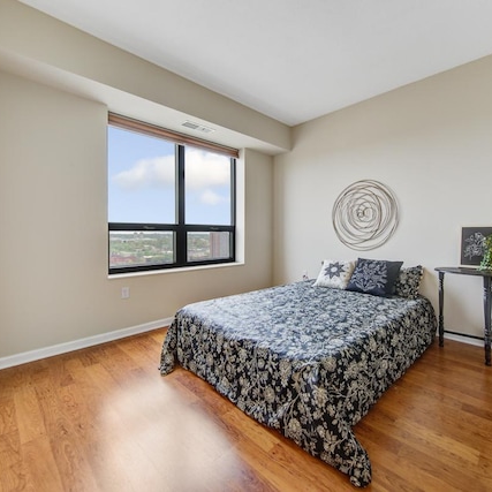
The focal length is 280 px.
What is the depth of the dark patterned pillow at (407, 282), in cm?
287.7
